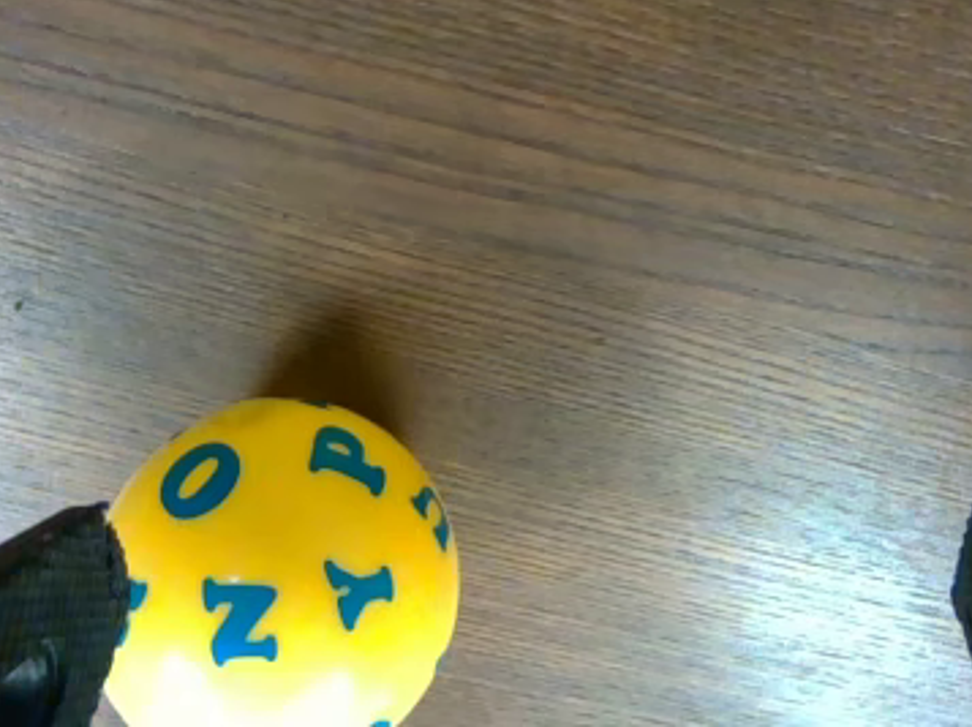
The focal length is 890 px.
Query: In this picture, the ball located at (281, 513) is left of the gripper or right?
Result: Left
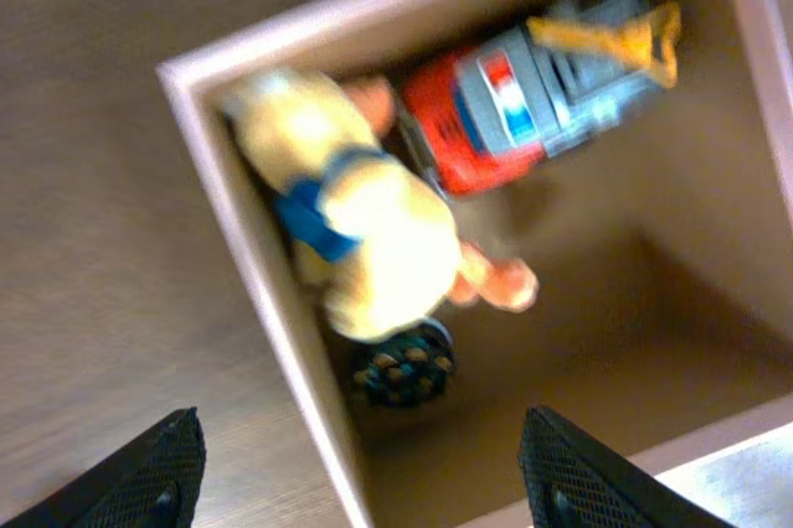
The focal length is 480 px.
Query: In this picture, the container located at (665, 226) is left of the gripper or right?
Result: Right
